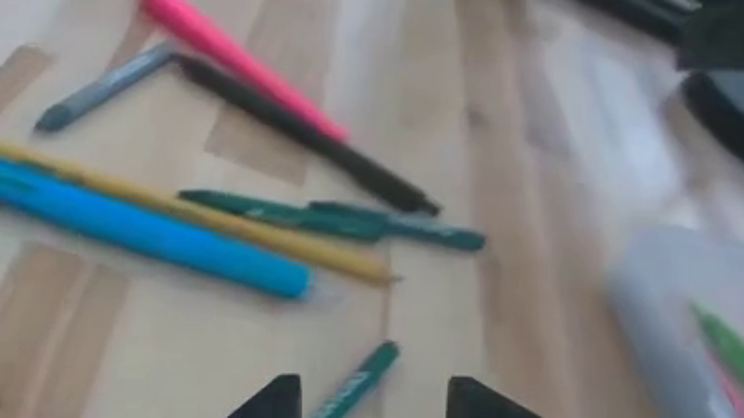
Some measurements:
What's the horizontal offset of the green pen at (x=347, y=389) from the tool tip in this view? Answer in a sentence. To line the gripper up with the green pen at (x=347, y=389), it needs to move 1 millimetre to the left.
